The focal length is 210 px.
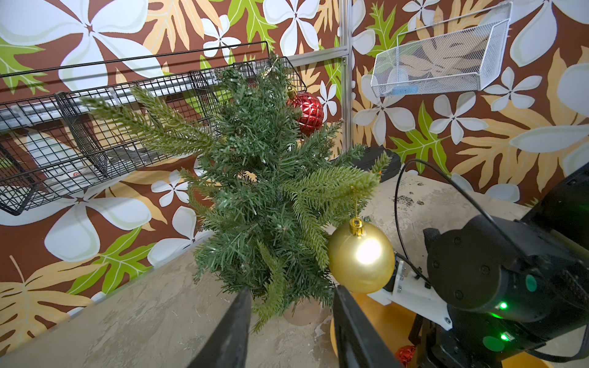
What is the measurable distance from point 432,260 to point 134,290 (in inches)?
24.31

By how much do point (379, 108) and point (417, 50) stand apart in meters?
0.204

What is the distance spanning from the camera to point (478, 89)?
1.497 ft

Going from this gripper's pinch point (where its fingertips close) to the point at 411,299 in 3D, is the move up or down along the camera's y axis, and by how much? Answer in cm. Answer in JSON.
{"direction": "down", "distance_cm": 7.1}

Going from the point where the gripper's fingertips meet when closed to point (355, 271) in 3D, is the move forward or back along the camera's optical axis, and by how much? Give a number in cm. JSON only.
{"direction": "forward", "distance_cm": 6.7}

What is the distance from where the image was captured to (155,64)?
45.0 cm

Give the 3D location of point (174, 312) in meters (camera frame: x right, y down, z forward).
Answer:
(-0.249, 0.256, 0.430)

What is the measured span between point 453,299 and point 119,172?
485 mm

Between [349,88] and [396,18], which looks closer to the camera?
[396,18]

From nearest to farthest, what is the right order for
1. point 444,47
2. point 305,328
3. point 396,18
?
point 305,328 < point 444,47 < point 396,18

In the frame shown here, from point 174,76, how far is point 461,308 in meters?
0.586

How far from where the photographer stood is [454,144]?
25.53 inches

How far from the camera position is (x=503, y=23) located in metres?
0.457

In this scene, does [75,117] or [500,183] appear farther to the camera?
[500,183]

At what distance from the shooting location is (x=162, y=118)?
166 mm

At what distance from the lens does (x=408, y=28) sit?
2.022 feet

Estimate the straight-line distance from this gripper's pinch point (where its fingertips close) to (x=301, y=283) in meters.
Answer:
0.138

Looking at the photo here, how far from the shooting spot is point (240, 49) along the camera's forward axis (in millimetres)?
554

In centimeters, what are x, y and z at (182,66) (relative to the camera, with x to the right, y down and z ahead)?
(-26.0, -25.3, 48.1)

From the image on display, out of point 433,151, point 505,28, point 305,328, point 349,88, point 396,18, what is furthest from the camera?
point 349,88

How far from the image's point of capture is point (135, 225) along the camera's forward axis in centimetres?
51.9

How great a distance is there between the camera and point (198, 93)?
512 mm

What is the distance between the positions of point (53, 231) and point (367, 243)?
0.617 meters

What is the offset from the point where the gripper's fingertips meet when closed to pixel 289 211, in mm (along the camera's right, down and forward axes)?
(-4, -21, 126)

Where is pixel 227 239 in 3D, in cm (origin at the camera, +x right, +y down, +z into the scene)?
(-7.0, 5.7, 21.8)

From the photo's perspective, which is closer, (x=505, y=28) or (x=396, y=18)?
(x=505, y=28)

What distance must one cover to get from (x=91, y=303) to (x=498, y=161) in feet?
3.698
